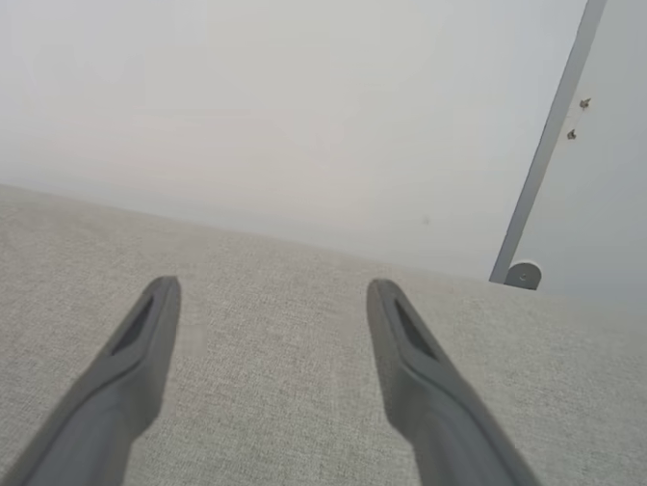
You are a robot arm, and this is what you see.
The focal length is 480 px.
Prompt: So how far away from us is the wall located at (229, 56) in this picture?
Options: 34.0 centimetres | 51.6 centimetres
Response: 51.6 centimetres

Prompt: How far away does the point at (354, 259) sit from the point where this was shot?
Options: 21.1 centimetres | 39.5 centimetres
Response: 39.5 centimetres

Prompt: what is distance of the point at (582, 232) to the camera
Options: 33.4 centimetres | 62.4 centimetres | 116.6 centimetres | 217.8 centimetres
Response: 62.4 centimetres

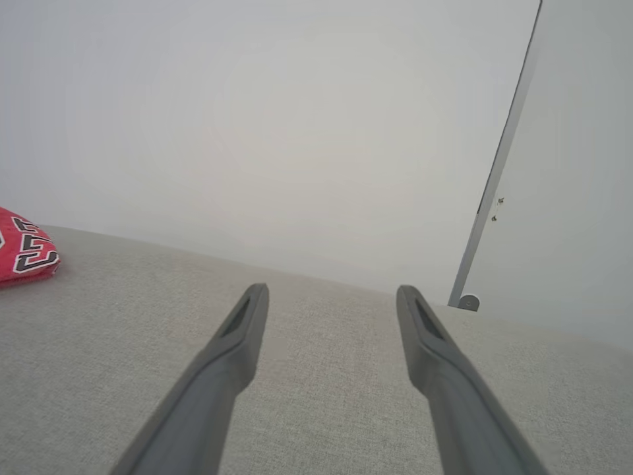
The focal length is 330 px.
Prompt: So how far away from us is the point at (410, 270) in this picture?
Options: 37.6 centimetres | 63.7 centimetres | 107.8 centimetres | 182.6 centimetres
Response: 63.7 centimetres

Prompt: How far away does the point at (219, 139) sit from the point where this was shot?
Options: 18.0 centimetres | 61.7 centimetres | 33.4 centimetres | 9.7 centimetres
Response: 61.7 centimetres

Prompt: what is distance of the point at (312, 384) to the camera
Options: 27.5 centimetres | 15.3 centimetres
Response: 27.5 centimetres

